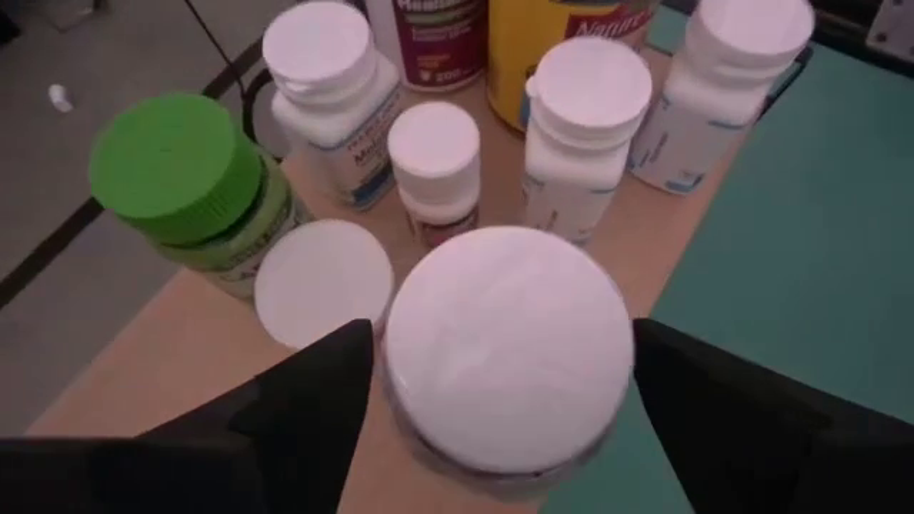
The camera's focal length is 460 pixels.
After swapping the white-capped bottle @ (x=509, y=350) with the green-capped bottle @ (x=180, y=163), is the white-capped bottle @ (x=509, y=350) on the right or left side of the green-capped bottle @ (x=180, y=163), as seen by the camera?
Left.
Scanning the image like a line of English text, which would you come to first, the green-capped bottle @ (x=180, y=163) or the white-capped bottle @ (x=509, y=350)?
The green-capped bottle.
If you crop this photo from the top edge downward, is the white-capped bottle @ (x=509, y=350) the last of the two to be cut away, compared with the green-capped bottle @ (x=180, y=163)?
Yes.
